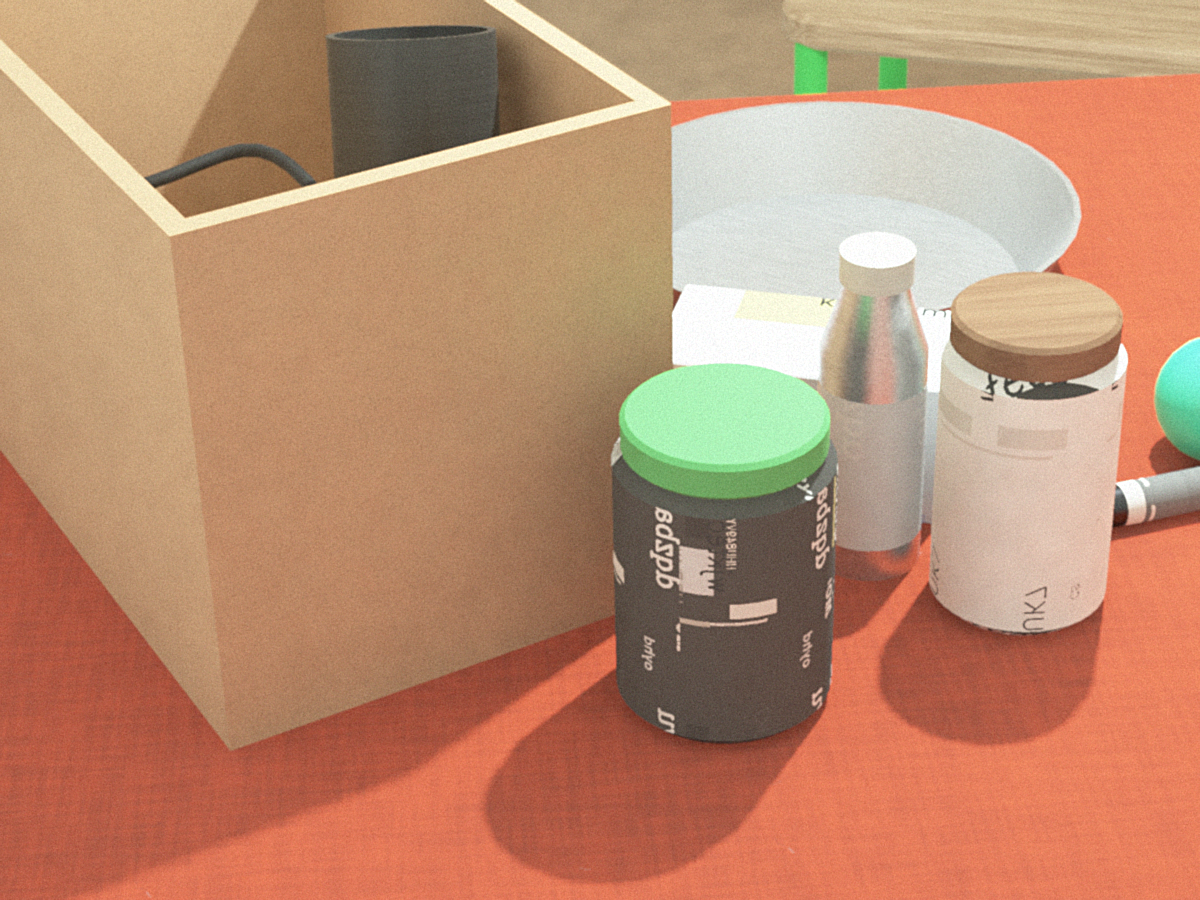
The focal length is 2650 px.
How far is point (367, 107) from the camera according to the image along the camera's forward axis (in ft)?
3.378

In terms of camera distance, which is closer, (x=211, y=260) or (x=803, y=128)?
(x=211, y=260)

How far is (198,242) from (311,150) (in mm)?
357

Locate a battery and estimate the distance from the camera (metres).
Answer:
(1156, 497), 1.127 metres

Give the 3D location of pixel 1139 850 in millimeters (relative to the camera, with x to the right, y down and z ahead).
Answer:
(194, 144, 954)

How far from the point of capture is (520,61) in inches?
41.85

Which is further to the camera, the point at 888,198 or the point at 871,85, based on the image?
the point at 871,85

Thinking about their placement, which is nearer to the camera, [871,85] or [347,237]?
[347,237]

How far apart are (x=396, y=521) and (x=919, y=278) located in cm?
41.1

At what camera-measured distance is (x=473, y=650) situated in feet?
3.464

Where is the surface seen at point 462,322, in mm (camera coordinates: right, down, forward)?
(-51, -47, 980)

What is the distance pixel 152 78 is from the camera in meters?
1.197

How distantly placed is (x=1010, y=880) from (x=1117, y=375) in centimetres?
20.4

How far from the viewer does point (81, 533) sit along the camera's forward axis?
3.680 ft

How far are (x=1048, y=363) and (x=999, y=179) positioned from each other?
1.253 feet

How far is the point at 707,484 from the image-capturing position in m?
0.949

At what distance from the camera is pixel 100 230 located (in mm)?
970

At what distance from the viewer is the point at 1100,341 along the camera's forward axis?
100.4cm
